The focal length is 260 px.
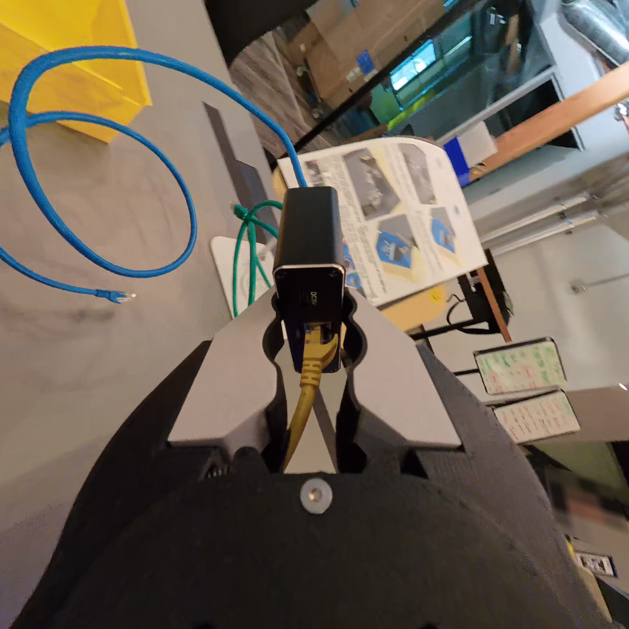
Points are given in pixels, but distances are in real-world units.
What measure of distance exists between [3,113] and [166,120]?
0.25 m

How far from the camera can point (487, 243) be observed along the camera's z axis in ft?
12.63

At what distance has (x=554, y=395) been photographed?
129.3 cm

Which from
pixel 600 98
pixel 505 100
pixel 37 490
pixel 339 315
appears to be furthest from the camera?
pixel 505 100

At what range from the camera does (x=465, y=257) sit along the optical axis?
1.728 ft

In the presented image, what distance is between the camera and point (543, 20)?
9.219 ft

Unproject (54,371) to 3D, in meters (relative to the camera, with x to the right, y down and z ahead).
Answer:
(-0.268, 0.059, 0.272)

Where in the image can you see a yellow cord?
(309, 374)

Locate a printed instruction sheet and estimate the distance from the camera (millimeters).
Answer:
(408, 211), 476 millimeters

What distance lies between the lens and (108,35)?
0.38 meters

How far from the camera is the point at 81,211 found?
33.8 centimetres

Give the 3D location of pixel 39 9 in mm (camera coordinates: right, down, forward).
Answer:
(-381, -422, 365)

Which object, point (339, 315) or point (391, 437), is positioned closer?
point (391, 437)

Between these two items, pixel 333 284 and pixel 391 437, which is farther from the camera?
pixel 333 284

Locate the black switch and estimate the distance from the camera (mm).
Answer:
(309, 231), 108 mm

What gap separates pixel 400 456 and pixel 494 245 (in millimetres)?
4667

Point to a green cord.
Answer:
(250, 245)

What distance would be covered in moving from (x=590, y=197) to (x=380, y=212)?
4.37 m

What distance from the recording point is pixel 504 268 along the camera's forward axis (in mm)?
3844

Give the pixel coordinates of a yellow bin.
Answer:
[85, 68]

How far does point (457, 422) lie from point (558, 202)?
4711 millimetres

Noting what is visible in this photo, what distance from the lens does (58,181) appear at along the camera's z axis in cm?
32.8

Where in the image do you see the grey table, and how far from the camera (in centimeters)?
(102,340), 31.3 centimeters
